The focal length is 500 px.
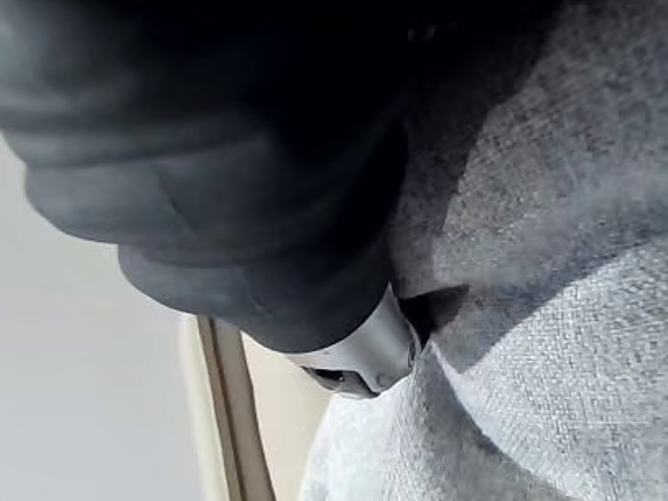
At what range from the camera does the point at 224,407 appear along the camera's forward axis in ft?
2.92

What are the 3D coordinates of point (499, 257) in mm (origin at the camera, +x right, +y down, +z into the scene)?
(22, 1, 65)

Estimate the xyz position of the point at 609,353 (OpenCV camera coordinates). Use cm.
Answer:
(3.4, 1.3, 5.7)

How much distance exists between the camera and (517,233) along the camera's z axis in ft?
0.20

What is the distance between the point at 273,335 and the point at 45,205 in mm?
29

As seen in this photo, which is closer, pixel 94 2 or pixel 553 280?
pixel 94 2

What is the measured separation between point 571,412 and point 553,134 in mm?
37

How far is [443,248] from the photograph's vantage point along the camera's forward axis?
68 millimetres

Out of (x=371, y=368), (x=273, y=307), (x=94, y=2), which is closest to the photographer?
(x=94, y=2)

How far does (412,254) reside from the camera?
2.83 inches

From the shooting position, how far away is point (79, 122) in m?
0.04

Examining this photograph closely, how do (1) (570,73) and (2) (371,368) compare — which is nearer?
(1) (570,73)

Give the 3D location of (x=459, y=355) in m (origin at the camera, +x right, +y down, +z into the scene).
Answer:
(0.021, 0.018, 0.081)

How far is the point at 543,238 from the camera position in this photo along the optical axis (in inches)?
2.36

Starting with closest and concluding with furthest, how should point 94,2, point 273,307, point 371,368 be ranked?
point 94,2 < point 273,307 < point 371,368

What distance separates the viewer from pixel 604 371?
0.191 ft

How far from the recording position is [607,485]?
0.200 feet

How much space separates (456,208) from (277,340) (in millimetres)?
30

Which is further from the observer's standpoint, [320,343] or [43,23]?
[320,343]

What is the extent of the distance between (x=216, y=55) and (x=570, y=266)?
0.05 metres

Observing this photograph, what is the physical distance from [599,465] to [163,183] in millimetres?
64

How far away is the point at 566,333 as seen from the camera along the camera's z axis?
2.42 inches

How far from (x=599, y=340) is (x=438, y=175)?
0.03 metres
